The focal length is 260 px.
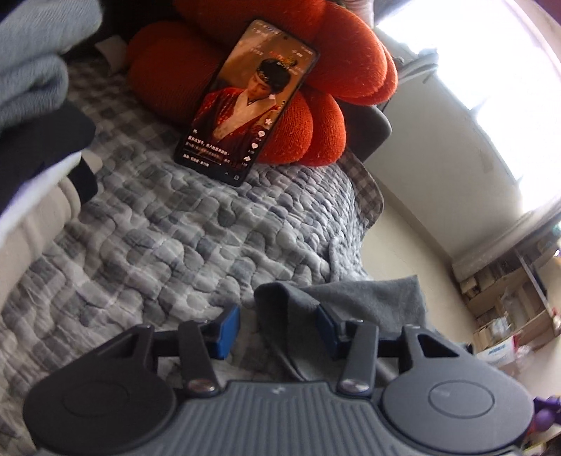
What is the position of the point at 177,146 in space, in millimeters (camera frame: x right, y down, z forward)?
(-94, -95, 222)

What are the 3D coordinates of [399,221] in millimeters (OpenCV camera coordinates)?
(984, -219, 1962)

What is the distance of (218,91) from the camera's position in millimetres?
202

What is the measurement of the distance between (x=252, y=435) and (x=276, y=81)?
0.829ft

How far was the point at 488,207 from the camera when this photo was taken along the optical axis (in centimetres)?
176.4

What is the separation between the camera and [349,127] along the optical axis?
503mm

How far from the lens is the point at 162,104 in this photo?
0.22 meters

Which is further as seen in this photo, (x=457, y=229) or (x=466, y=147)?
(x=457, y=229)

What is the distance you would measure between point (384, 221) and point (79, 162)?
182.7 centimetres

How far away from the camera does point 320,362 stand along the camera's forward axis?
0.511ft

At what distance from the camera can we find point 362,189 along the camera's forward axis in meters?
0.55

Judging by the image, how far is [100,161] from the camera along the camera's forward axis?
0.15 metres

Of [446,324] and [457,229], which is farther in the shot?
[457,229]

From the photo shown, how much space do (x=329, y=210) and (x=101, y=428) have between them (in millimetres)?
341

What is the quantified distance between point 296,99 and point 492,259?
7.991 ft

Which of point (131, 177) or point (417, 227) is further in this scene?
point (417, 227)

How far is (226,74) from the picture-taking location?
195 mm

